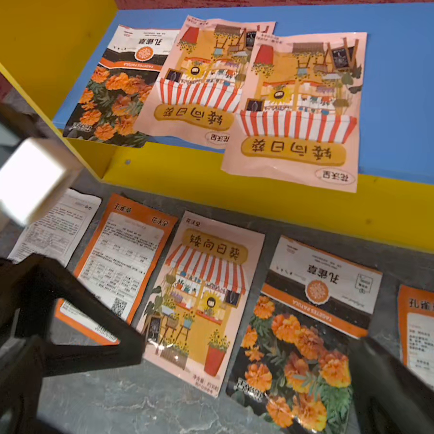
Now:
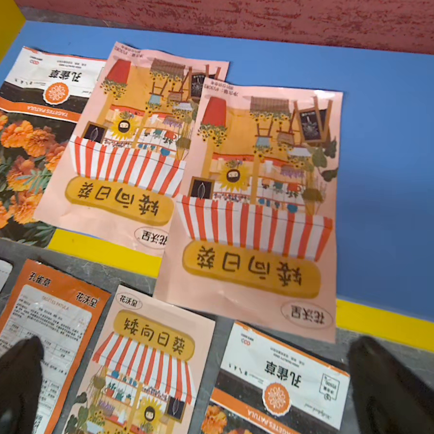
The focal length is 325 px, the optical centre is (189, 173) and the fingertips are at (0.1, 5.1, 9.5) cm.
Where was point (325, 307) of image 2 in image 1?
[349, 172]
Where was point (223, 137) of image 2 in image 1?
[271, 71]
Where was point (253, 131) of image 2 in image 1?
[294, 65]
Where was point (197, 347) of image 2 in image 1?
[250, 254]
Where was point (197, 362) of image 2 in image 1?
[250, 265]
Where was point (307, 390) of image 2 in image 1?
[344, 286]
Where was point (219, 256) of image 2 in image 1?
[268, 143]
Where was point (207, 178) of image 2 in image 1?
[258, 99]
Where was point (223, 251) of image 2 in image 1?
[271, 141]
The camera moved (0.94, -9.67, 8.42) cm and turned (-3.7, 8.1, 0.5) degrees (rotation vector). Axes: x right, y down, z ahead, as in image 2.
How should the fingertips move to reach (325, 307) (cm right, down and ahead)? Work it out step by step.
In image 1: (349, 172)
Lens distortion: small
Without the rotation = (349, 172) rotated by (3.7, -8.1, -0.5) degrees = (295, 150)
Shift in y = 150 - 307 = -157 px
Pixels from centre = 150 - 173 = -23 px
Depth = (focal length * move down - pixels from centre * move ahead) / shift = (325 * (-9.67) - (-23) * 8.42) / (-157) = (-3142.75 - (-193.66)) / (-157) = -2949.09 / (-157) = 18.8 cm
Right of the camera ~ 7.9 cm
Down from the camera ~ 7.2 cm
From the fingertips = (right, down, depth) - fingertips = (7.9, 7.2, 18.8) - (0.1, 5.1, 9.5) = (7.8, 2.1, 9.3) cm
Between the fingers? no
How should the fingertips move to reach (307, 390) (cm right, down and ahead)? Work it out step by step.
In image 1: (344, 286)
Lens distortion: small
Without the rotation = (344, 286) rotated by (3.7, -8.1, -0.5) degrees = (289, 257)
Shift in y = 257 - 390 = -133 px
Pixels from centre = 257 - 173 = 84 px
Depth = (focal length * move down - pixels from centre * move ahead) / shift = (325 * (-9.67) - 84 * 8.42) / (-133) = (-3142.75 - 707.28) / (-133) = -3850.03 / (-133) = 28.9 cm
Right of the camera ~ 10.6 cm
Down from the camera ~ 18.0 cm
From the fingertips = (right, down, depth) - fingertips = (10.6, 18.0, 28.9) - (0.1, 5.1, 9.5) = (10.5, 12.9, 19.4) cm
Between the fingers? no
